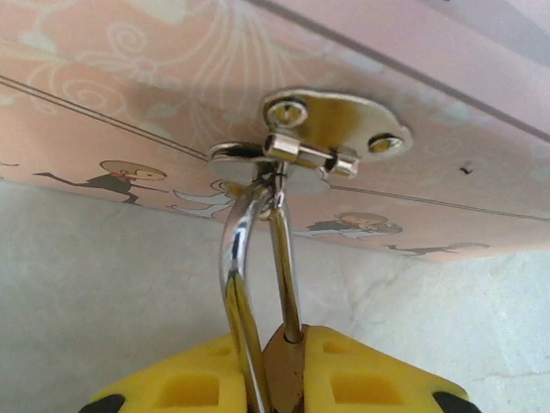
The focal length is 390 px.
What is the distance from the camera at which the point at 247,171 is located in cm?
7.6

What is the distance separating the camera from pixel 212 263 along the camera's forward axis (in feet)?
0.390

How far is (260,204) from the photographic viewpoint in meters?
0.069

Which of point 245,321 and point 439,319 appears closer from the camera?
point 245,321

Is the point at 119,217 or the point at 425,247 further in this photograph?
the point at 425,247

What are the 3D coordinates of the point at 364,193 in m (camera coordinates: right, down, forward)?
(0.021, -0.003, 0.091)

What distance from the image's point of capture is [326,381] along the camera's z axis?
67mm

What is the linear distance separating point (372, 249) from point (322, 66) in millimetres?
105

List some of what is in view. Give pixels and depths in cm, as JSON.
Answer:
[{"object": "brass padlock", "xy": [232, 264], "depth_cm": 6.6}, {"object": "hasp", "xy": [332, 130], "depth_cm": 6.2}]

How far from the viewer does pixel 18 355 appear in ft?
0.299

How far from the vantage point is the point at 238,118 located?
0.209 feet

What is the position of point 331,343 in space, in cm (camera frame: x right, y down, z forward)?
(1.2, 2.9, 8.2)

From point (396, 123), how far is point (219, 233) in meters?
0.075

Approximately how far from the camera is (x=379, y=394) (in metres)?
0.071

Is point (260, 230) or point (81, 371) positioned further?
point (260, 230)

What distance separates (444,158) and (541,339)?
0.552 ft

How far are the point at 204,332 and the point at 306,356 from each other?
4.5cm

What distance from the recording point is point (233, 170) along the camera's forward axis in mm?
77
